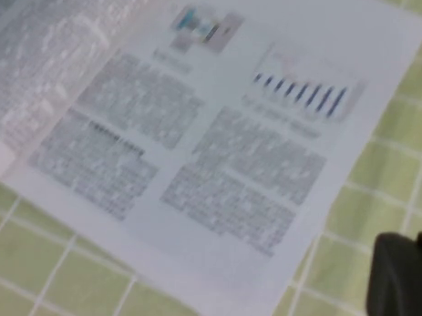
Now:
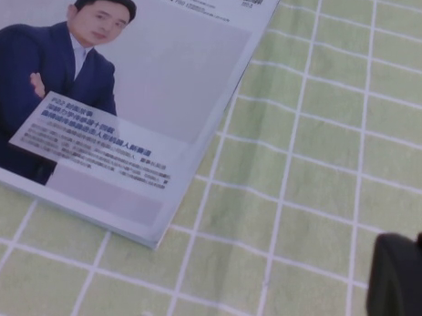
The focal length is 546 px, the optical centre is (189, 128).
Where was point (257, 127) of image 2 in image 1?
[376, 179]
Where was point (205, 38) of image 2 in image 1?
[329, 66]
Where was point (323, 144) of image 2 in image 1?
out of view
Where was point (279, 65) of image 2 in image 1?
[409, 100]
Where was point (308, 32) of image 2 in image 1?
out of view
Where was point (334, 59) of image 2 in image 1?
out of view
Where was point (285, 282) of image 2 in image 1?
out of view
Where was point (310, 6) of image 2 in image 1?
out of view
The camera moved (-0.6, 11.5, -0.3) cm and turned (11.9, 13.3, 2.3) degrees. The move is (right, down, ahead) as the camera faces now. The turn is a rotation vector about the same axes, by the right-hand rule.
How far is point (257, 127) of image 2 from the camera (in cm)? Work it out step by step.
Same point in image 1: (376, 179)
Lens distortion: small
Corrected for the turn = (376, 179) rotated by (-11.9, -13.3, -2.3) degrees = (251, 287)
Parallax in y = 287 - 127 = 160 px
Pixels from centre = 287 - 128 = 159 px
Depth = (focal length · move down - pixels from centre · move ahead) / parallax = (546 · 11.5 - 159 · (-0.3)) / 160 = (6279 - (-47.7)) / 160 = 6326.7 / 160 = 39.5 cm
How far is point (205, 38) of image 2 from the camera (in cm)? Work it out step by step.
Same point in image 1: (329, 66)
Lens distortion: small
Corrected for the turn = (329, 66) rotated by (-11.9, -13.3, -2.3) degrees = (198, 178)
Parallax in y = 178 - 38 = 140 px
Pixels from centre = 178 - 128 = 50 px
Depth = (focal length · move down - pixels from centre · move ahead) / parallax = (546 · 11.5 - 50 · (-0.3)) / 140 = (6279 - (-15)) / 140 = 6294 / 140 = 45.0 cm
